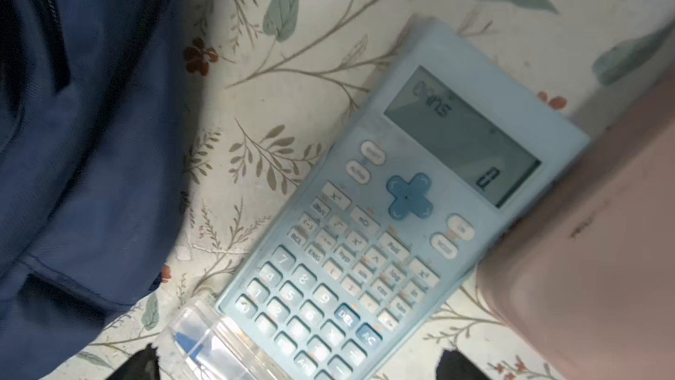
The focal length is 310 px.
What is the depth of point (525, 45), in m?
0.13
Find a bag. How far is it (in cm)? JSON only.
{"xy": [26, 68], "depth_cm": 12.4}
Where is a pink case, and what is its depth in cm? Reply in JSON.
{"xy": [622, 275], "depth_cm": 10.9}
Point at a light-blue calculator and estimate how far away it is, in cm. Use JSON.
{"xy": [452, 147], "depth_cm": 13.0}
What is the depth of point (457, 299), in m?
0.15
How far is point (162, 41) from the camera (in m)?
0.13
